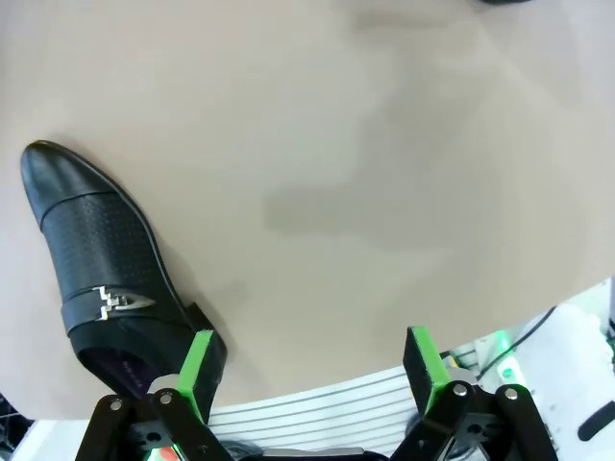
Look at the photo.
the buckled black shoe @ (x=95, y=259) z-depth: 22.1 cm
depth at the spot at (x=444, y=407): 8.3 cm
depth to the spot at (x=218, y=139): 23.6 cm
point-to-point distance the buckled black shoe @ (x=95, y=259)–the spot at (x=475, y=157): 28.1 cm
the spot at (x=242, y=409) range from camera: 56.6 cm
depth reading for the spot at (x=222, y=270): 28.0 cm
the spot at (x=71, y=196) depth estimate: 22.4 cm
